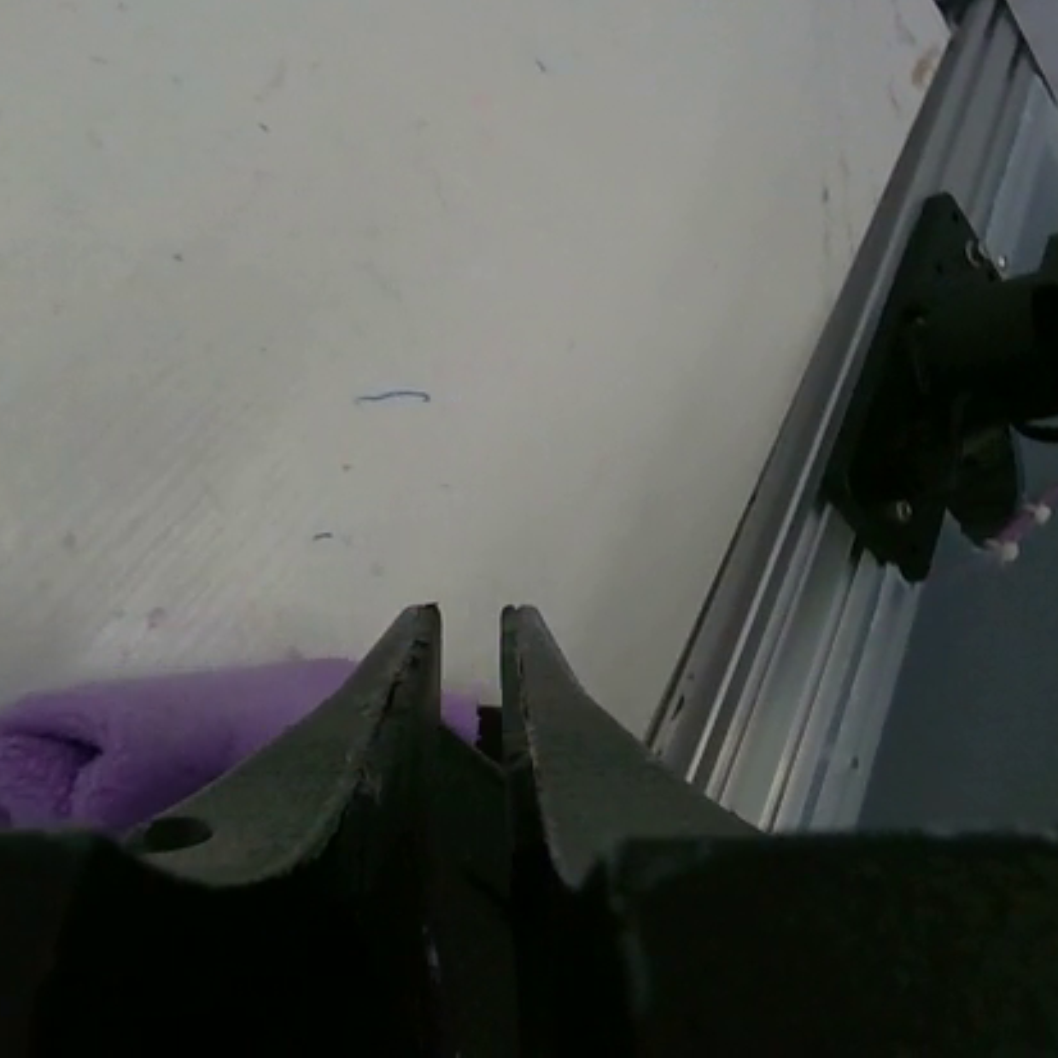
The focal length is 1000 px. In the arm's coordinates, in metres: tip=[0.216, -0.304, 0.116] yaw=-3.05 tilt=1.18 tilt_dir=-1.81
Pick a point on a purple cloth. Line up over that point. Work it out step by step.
Purple cloth: at (106, 756)
Where the gripper would land: (203, 637)
Offset right in the picture ~ -0.026 m
Offset up in the picture ~ -0.025 m
Picture right, in the arm's axes = (cos(yaw), sin(yaw)) = (cos(-3.05), sin(-3.05)) = (-0.996, -0.091)
Picture up, in the arm's axes = (-sin(yaw), cos(yaw)) = (0.091, -0.996)
Move = offset right * picture right + offset up * picture up = -0.026 * (-0.996, -0.091) + (-0.025) * (0.091, -0.996) = (0.024, 0.027) m
Goal = tip + move = (0.216, -0.304) + (0.024, 0.027) = (0.240, -0.277) m
Length of the move = sqrt(0.024**2 + 0.027**2) = 0.036 m
Already lined up (within 0.02 m)? 0.036 >= 0.02, so no
